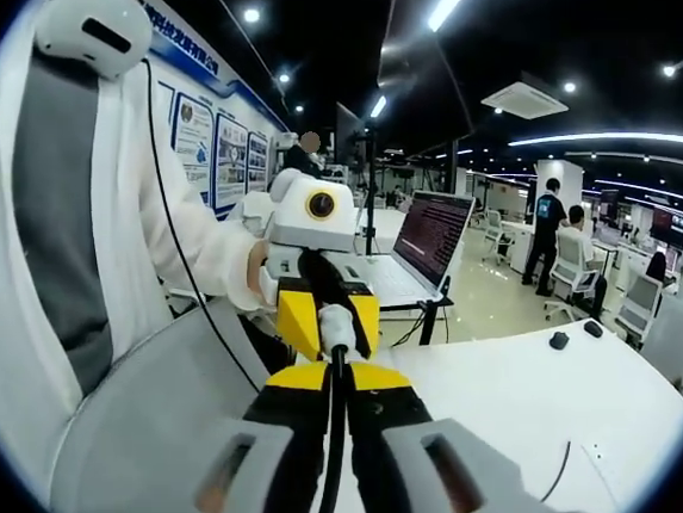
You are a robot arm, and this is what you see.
<question>I want to know how far pixel (233, 193) is from the camera. Use a full sentence.</question>
<answer>Pixel (233, 193) sits 2.842 meters from the camera.</answer>
<question>Tell me the distance from the viewpoint to pixel (197, 125). Use a full sentence.</question>
<answer>The distance from the camera to pixel (197, 125) comes out to 1.878 meters.</answer>
<question>Say which is more distant from the camera: pixel (452, 140) or pixel (206, 306). Use a full sentence.</question>
<answer>Of pixel (452, 140) and pixel (206, 306), the one sitting further away is pixel (452, 140).</answer>
<question>Based on this photo, what's the distance between pixel (271, 66) and pixel (452, 140)? Use a full sentence.</question>
<answer>From pixel (271, 66) to pixel (452, 140) it is 3.541 meters.</answer>
